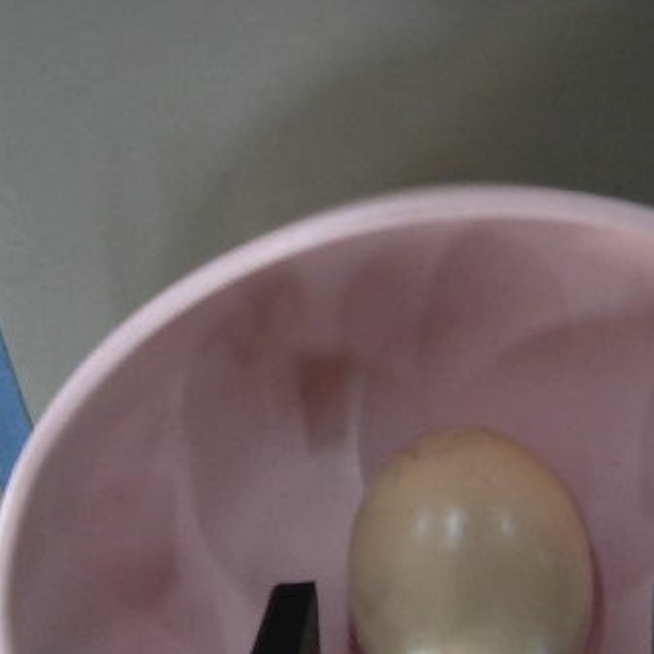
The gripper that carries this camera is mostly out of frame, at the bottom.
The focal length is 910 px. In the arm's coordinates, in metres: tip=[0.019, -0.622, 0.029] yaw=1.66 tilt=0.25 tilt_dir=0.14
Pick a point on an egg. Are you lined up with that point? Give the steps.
Egg: at (470, 545)
Where the gripper would land: (482, 629)
Offset right in the image ≈ -0.004 m
Offset up in the image ≈ 0.024 m
Image right, in the arm's axes = (cos(yaw), sin(yaw)) = (cos(1.66), sin(1.66)) = (-0.089, 0.996)
Image up, in the arm's axes = (-sin(yaw), cos(yaw)) = (-0.996, -0.089)
Move = offset right × image right + offset up × image up = -0.004 × (-0.089, 0.996) + 0.024 × (-0.996, -0.089) = (-0.024, -0.006) m
Target = tip + move = (0.019, -0.622) + (-0.024, -0.006) = (-0.005, -0.628) m
Length of the move = √((-0.024)² + (-0.006)²) = 0.025 m
Lined up (within 0.02 m)? 0.025 ≥ 0.02, so no
